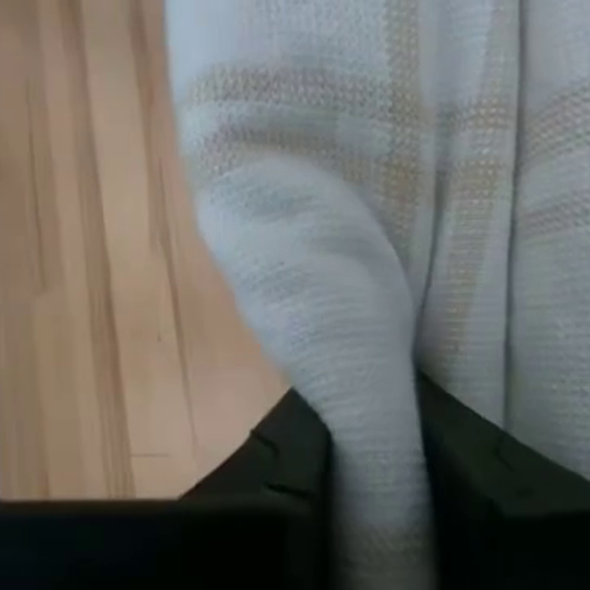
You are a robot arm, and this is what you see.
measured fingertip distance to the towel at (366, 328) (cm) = 2.6
